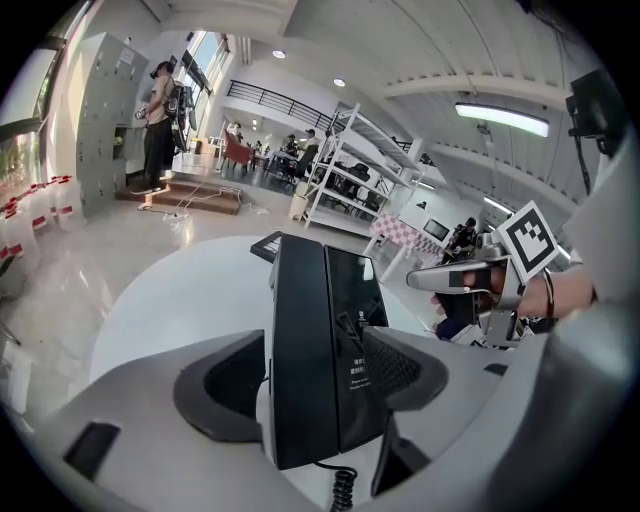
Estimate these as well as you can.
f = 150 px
Q: Compare the depth of the spot at pixel 229,217 and the spot at pixel 389,147; which is closer to the camera?
A: the spot at pixel 229,217
Q: Checking: how far is the spot at pixel 403,178 from my camera right now? A rough figure will do.
A: 10 feet
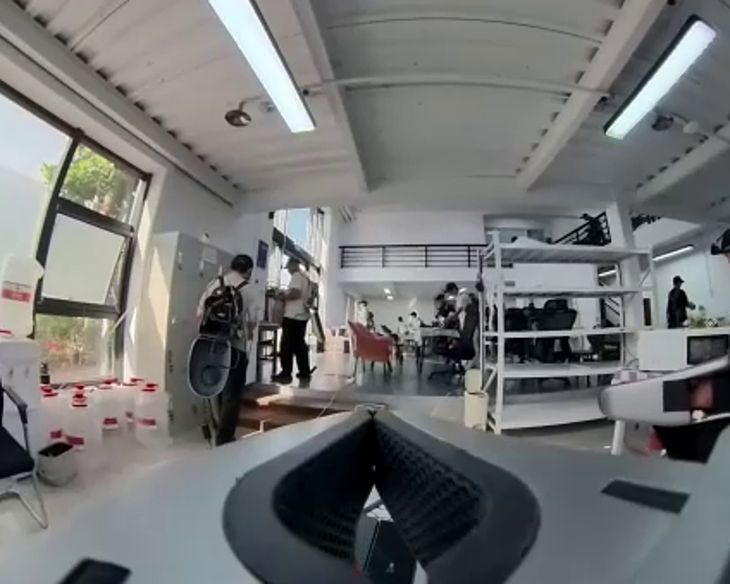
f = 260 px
Q: Checking: how far is the spot at pixel 465,335 from my camera right now? A rough figure will do.
A: 12 feet
